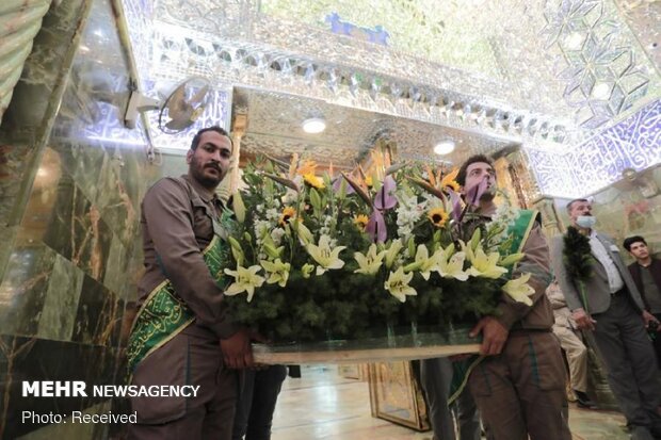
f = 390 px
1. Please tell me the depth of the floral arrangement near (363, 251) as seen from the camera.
~1.32 m.
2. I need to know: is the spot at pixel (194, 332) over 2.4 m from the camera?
No.
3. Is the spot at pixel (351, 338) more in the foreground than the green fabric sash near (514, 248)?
Yes.
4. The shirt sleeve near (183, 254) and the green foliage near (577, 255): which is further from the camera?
The green foliage.
